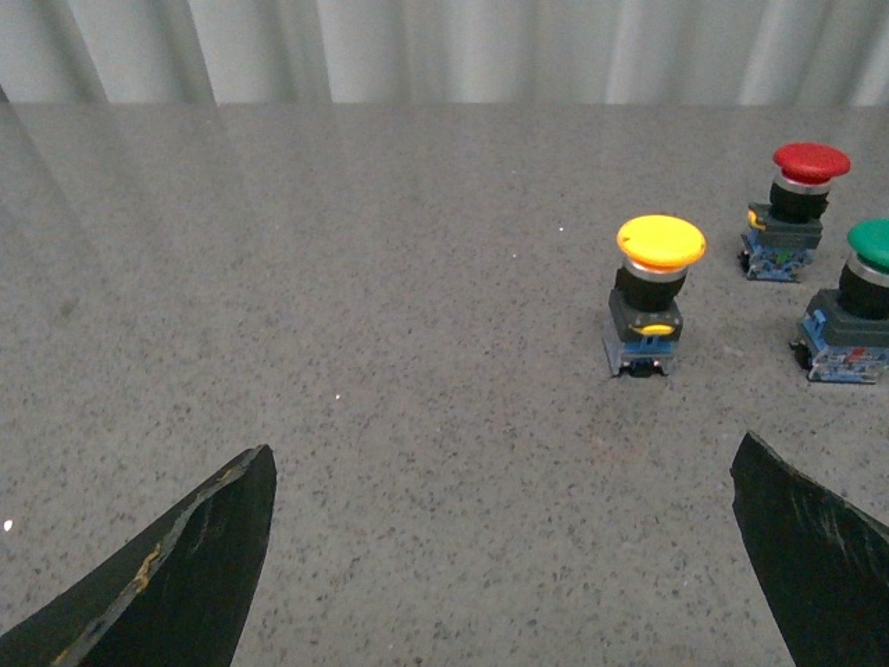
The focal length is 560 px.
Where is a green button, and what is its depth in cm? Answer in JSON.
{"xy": [868, 236], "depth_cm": 24.2}
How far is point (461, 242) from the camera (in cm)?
40.1
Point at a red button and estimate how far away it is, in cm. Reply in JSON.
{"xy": [807, 163], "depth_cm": 30.3}
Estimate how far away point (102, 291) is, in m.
0.376
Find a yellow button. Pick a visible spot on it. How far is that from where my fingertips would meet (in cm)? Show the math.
Where the fingertips would meet: at (492, 458), depth ≈ 10.2 cm
Yellow button: at (659, 242), depth ≈ 24.9 cm
Ahead = object depth − fingertip depth = 24.9 − 10.2 = 14.7 cm
Right of the fingertips ≈ 8.8 cm
Down from the fingertips ≈ -6.6 cm
Distance = √(ahead² + right² + down²) = √(14.7² + 8.8² + (-6.6)²) = 18.4 cm
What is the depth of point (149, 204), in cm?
47.9
